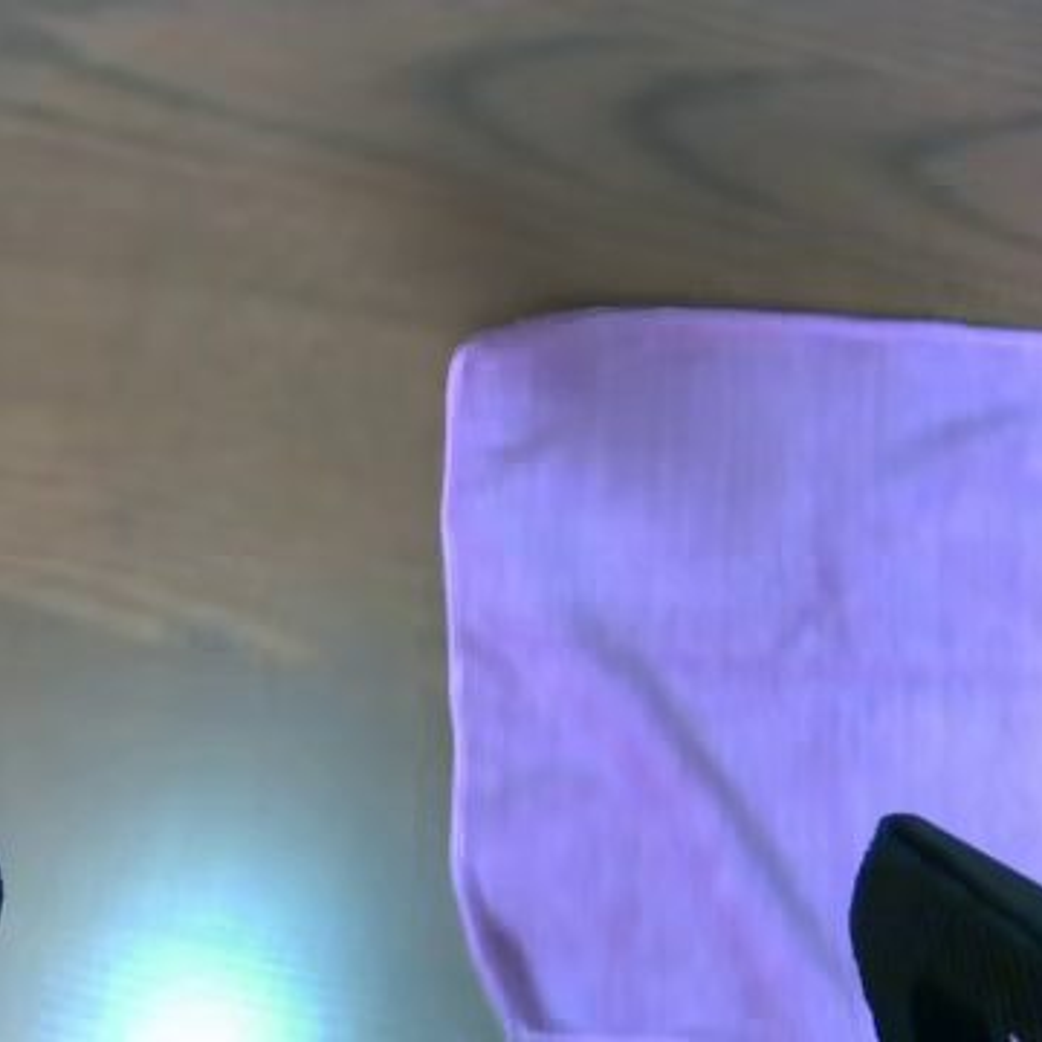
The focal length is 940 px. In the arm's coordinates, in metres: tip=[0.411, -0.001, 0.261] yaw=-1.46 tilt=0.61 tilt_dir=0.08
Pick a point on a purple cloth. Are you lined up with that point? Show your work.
Purple cloth: pixel (820, 545)
Going straight down, the gripper lands at: (403, 720)
Error right in the image ≈ 0.165 m
Error up in the image ≈ 0.069 m
Image right, in the arm's axes = (cos(yaw), sin(yaw)) = (cos(-1.46), sin(-1.46)) = (0.111, -0.994)
Image up, in the arm's axes = (-sin(yaw), cos(yaw)) = (0.994, 0.111)
Move = error right * image right + error up * image up = 0.165 * (0.111, -0.994) + 0.069 * (0.994, 0.111) = (0.087, -0.156) m
Goal = tip + move = (0.411, -0.001) + (0.087, -0.156) = (0.498, -0.157) m
Distance to move = sqrt(0.087^2 + (-0.156)^2) = 0.179 m
Lined up (within 0.02 m)? 0.179 >= 0.02, so no
